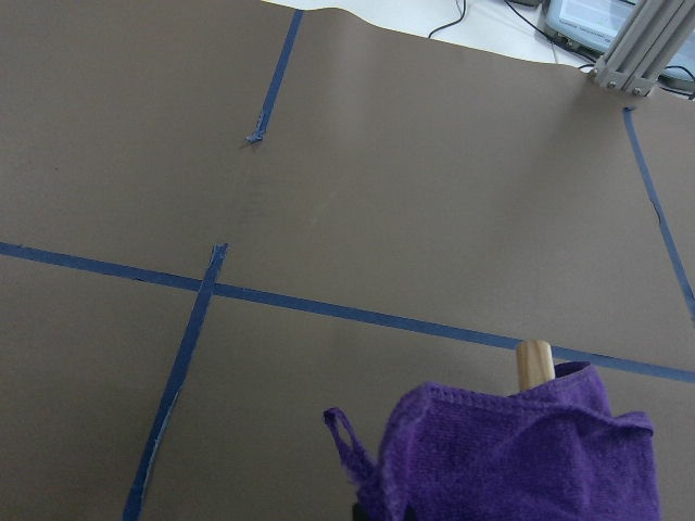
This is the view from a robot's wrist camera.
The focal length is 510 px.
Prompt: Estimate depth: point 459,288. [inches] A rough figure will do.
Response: 16 in

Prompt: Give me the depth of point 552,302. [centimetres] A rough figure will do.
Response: 41 cm

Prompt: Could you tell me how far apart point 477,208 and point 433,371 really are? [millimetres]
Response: 171 mm

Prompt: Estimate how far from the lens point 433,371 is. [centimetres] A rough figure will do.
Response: 36 cm

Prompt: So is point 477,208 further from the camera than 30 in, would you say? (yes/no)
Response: No

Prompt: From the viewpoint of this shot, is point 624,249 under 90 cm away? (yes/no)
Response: Yes

